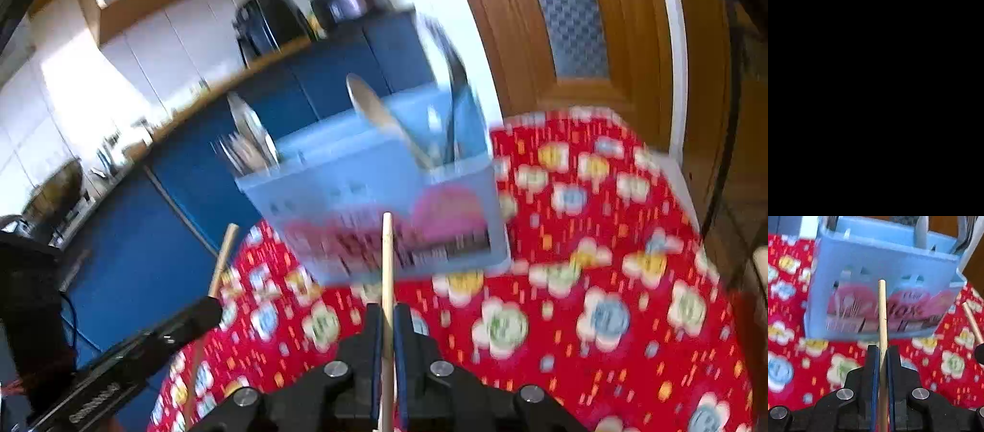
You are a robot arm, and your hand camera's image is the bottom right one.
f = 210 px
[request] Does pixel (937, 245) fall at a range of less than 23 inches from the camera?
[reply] yes
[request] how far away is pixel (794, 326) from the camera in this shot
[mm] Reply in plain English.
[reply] From the lens, pixel (794, 326) is about 265 millimeters away.
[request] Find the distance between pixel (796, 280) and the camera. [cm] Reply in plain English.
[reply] Pixel (796, 280) has a depth from the camera of 32.6 centimeters.
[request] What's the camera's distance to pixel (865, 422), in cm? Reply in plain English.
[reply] The distance between the lens and pixel (865, 422) is 7.4 centimeters.
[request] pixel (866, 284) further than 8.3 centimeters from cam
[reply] yes
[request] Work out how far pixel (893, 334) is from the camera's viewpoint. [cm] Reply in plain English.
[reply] Seen from the camera, pixel (893, 334) lies at a depth of 27.4 centimeters.
